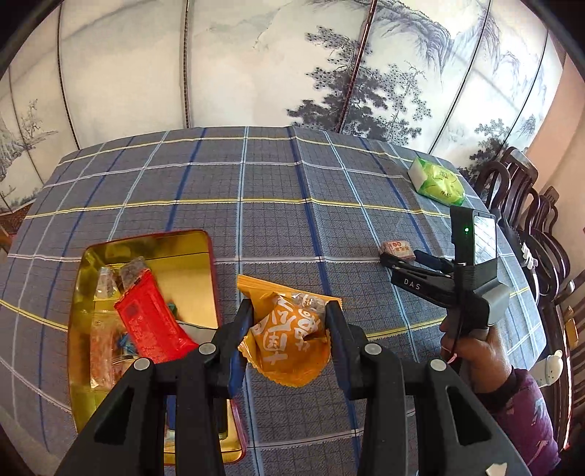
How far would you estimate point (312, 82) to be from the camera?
1.690 feet

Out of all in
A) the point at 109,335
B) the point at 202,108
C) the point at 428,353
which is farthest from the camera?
the point at 202,108

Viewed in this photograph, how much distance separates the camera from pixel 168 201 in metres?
0.31

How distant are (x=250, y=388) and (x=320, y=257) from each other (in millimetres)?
179

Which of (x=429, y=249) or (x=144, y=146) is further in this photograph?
(x=144, y=146)

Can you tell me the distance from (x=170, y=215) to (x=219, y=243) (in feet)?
0.32

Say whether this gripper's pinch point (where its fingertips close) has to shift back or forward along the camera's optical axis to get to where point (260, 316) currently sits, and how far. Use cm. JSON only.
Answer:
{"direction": "back", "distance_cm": 2.0}

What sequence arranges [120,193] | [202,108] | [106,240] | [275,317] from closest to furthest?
[275,317], [106,240], [120,193], [202,108]

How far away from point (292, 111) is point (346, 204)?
1.382 feet

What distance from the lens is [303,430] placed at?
0.17 m

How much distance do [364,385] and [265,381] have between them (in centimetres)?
16.6

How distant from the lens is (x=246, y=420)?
16.7 centimetres

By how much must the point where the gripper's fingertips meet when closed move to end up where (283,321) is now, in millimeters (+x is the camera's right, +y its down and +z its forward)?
(-3, -3, -33)

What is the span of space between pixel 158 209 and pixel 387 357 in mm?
343

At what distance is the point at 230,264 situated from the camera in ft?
0.87

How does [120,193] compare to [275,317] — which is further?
[120,193]

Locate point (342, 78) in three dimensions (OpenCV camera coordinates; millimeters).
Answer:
(149, -494, 504)

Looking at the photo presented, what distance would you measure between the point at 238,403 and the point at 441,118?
41.04 inches

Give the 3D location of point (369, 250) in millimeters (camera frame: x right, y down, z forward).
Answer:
(112, 1, 311)

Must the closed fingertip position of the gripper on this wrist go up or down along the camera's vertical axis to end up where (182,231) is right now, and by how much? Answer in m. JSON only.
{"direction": "up", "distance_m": 0.054}

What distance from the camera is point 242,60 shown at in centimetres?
43.7

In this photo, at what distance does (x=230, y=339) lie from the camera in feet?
0.27

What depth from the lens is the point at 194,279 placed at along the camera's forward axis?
0.803 feet

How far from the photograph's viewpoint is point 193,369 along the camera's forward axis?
0.06 meters

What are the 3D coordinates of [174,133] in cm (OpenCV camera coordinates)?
(-28.3, -28.2, 44.1)

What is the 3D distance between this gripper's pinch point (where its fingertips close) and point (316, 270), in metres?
0.15

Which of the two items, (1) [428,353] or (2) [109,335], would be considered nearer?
(2) [109,335]
